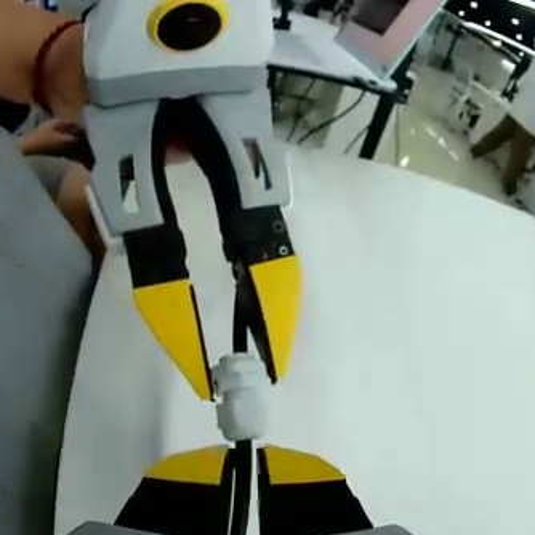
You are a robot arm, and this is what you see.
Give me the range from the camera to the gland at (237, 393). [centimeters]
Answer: 11.9
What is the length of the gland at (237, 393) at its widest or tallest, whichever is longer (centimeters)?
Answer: 3.3
